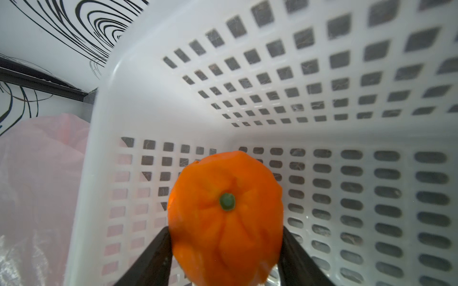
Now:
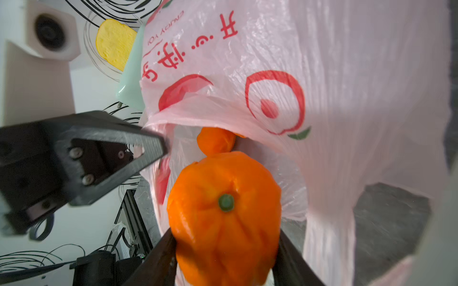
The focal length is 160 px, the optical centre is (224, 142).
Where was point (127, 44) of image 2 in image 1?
out of view
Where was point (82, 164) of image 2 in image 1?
out of view
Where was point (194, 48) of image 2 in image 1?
out of view
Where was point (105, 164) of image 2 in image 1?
out of view
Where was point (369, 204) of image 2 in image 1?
out of view
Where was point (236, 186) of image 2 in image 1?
moved
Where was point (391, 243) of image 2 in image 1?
out of view
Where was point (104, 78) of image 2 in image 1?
out of view
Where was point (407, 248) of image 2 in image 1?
out of view
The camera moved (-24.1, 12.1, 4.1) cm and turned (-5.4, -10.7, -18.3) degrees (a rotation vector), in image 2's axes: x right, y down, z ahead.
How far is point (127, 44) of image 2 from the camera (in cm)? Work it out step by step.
Match in image 1: out of view, so can't triangulate
Depth ≈ 43.5 cm
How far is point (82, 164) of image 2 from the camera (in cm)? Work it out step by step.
Match in image 1: out of view, so can't triangulate
Depth ≈ 12.5 cm
